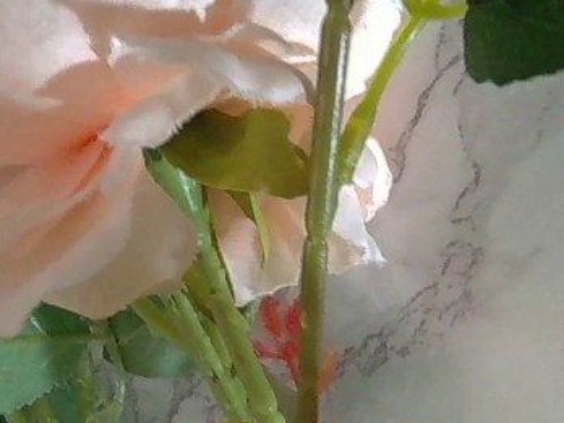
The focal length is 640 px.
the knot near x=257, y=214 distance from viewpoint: Not in the image.
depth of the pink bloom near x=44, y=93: 8 cm.
